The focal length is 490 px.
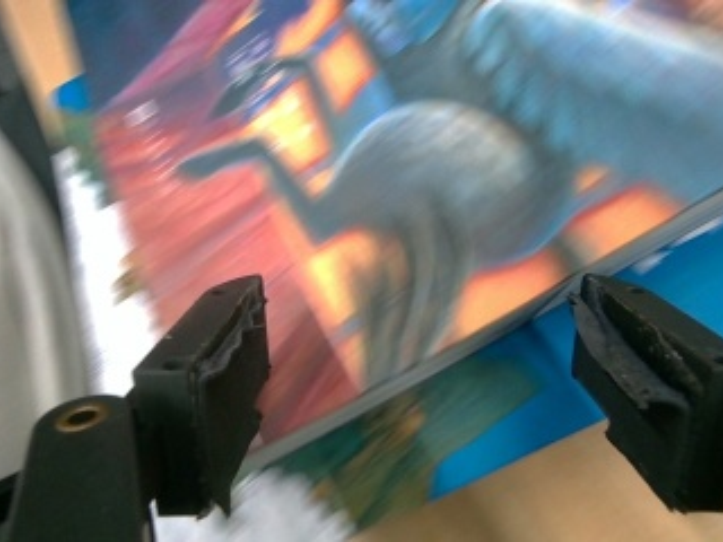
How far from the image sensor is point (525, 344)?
0.118 metres

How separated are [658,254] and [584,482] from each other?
0.066m

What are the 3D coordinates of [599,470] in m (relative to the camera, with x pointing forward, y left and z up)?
(0.131, -0.065, -0.055)

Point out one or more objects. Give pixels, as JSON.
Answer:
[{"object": "top book", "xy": [410, 204]}]

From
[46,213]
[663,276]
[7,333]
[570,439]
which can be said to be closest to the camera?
[663,276]

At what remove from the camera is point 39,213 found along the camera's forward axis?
249 millimetres

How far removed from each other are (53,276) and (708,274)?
252mm

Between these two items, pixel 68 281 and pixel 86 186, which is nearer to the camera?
pixel 86 186

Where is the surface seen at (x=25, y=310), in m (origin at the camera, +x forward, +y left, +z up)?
(0.217, 0.145, -0.017)

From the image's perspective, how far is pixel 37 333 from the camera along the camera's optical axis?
212mm

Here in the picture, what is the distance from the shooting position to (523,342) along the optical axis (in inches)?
4.66

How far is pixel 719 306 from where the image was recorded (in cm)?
10.4

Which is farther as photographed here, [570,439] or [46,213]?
[46,213]

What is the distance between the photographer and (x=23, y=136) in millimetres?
294

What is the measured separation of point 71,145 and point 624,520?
7.86 inches

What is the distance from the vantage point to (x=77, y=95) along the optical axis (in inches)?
6.52

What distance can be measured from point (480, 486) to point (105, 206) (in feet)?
0.447

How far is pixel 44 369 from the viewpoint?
0.671 ft
